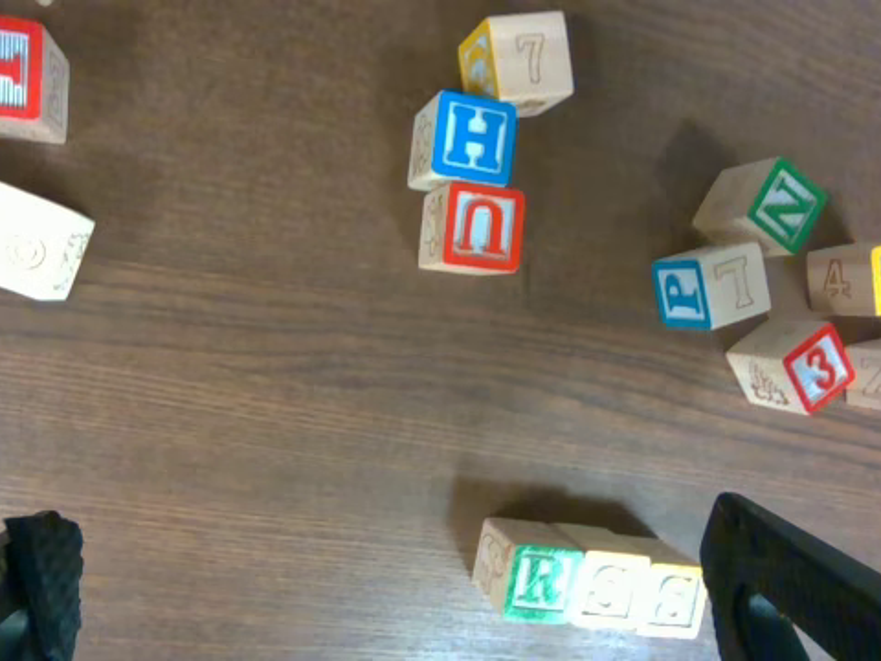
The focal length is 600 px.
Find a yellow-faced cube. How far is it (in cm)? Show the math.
Pixel: (512, 54)
Endpoints: (462, 71), (570, 60)
Size in the image = √((570 - 462)² + (71 - 60)²) = 109 px
Real size ≈ 4.0 cm
Distance = focal length × real size / size in the image = 600 × 4.0 / 109 = 22.0 cm
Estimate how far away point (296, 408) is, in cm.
23.6
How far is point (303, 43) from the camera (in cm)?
23.0
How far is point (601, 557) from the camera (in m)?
0.234
